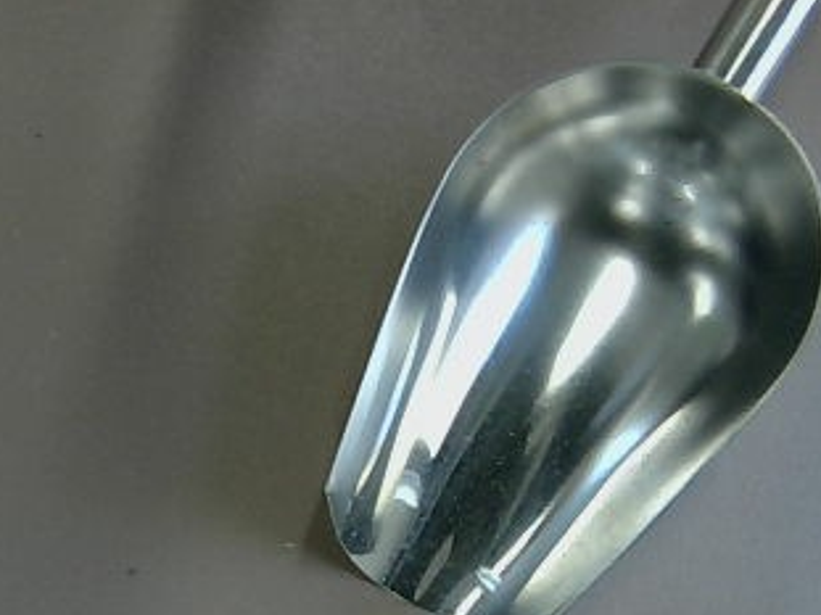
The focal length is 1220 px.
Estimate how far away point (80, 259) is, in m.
0.329
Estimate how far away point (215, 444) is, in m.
0.327
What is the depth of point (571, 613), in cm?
32.4
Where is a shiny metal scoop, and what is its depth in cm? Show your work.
Position in the image: (608, 291)
Edges: (478, 129), (818, 299)
Span in pixels = sqrt((818 - 478)^2 + (299 - 129)^2) = 380 px
Physical span: about 9.0 cm
Distance from the camera = focal length * physical span / span in pixels = 1220 * 9.0 / 380 = 28.9 cm
